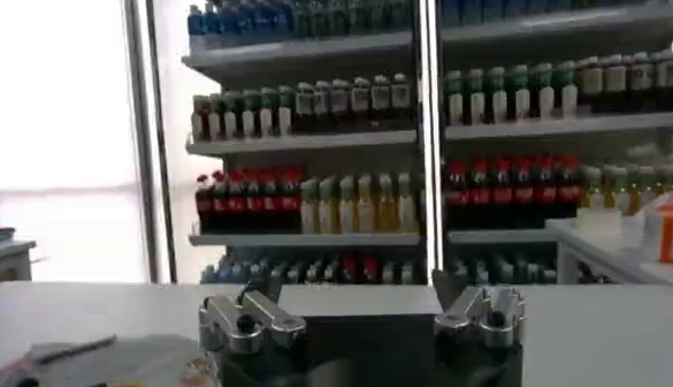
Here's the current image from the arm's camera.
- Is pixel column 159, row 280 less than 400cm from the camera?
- yes
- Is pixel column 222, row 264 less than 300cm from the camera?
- yes
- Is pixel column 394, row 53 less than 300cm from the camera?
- yes
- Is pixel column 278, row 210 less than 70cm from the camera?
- no
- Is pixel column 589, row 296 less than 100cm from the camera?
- yes
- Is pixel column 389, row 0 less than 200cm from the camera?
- yes
